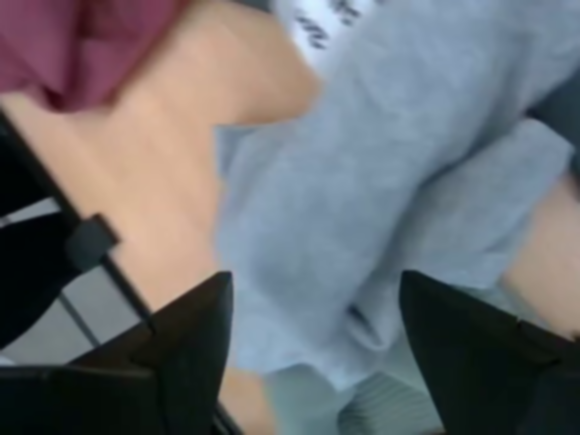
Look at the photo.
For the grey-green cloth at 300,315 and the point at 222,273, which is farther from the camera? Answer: the grey-green cloth at 300,315
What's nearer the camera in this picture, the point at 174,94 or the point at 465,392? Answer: the point at 465,392
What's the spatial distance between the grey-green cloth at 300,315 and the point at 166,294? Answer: around 144 mm
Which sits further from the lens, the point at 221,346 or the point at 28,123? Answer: the point at 28,123
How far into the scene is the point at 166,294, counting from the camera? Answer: around 258 mm
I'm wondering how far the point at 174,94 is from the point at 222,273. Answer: around 126 mm
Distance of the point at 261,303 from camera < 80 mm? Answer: nope
